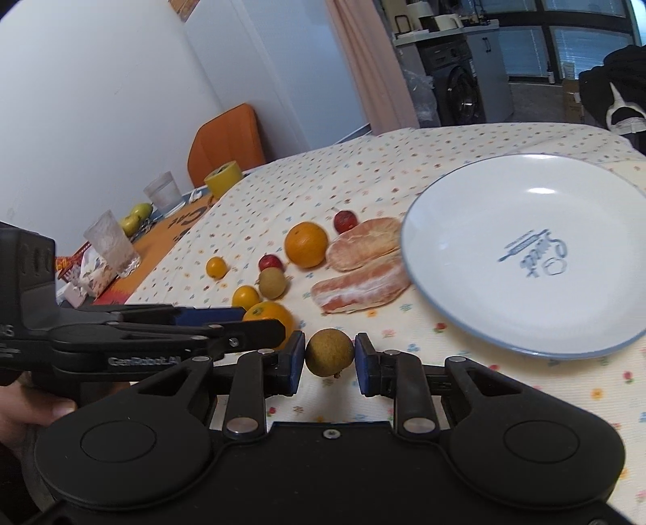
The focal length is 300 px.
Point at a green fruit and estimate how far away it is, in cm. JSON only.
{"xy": [330, 349], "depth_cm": 13.0}
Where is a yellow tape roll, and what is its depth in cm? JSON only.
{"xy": [227, 175], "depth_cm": 57.8}
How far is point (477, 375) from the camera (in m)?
0.078
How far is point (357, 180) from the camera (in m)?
0.394
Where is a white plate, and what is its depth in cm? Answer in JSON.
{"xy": [528, 250], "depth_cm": 18.9}
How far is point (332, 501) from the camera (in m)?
0.038
